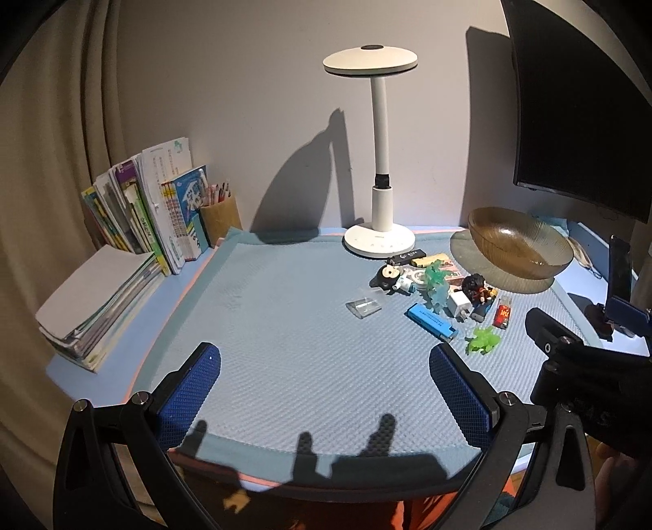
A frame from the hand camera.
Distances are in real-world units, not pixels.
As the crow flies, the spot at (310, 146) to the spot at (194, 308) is 42.7 centimeters.
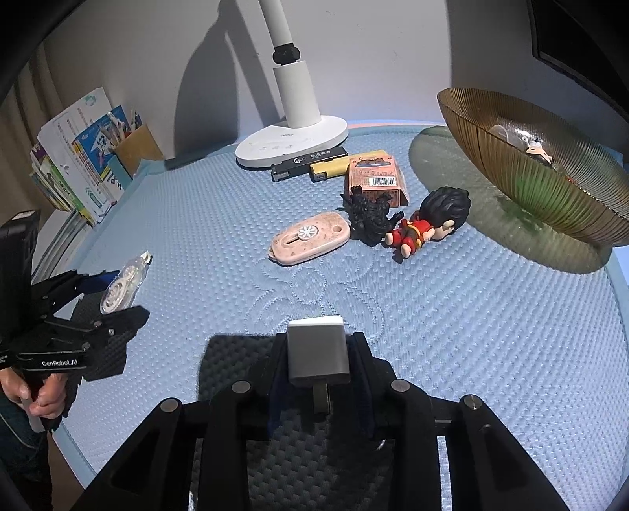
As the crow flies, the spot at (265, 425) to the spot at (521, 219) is 22.7 centimeters.
